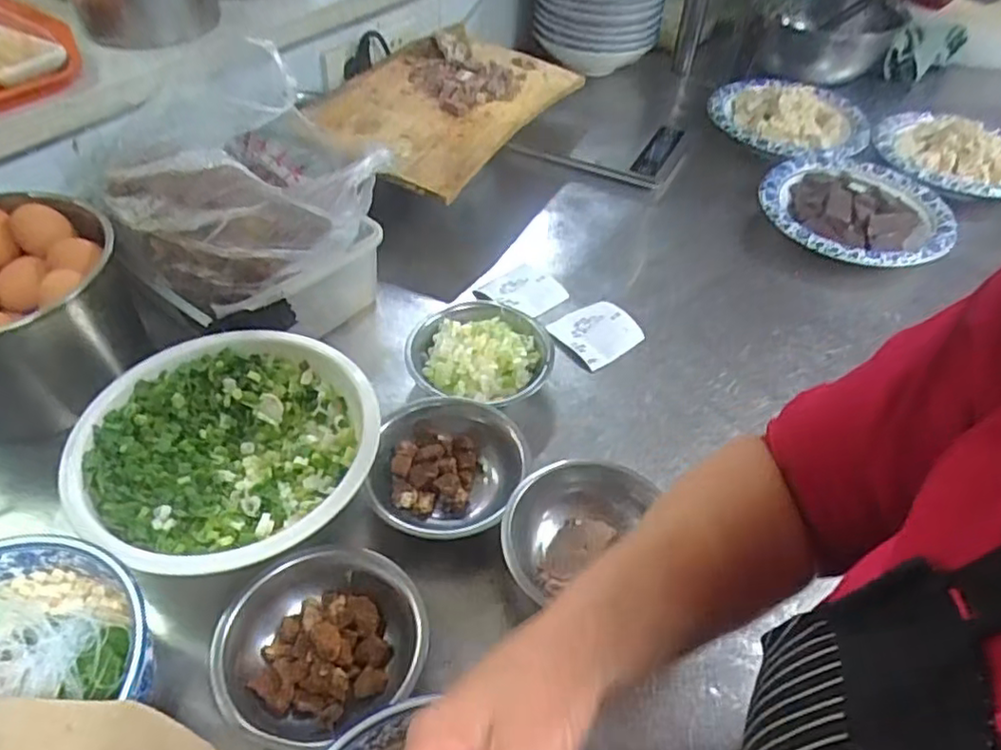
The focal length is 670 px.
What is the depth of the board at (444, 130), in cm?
84.7
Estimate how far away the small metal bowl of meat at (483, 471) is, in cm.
53.7
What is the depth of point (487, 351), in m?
0.60
